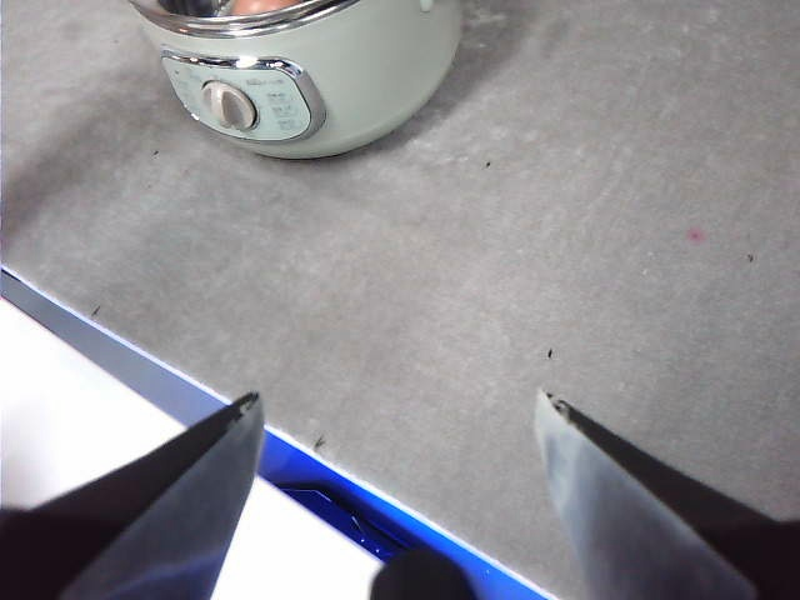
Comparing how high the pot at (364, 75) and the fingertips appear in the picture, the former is higher.
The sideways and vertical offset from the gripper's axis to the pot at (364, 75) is 3.2 cm left and 7.4 cm up.
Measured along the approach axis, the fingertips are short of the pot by 31.5 cm.
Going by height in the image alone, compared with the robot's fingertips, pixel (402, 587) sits lower.
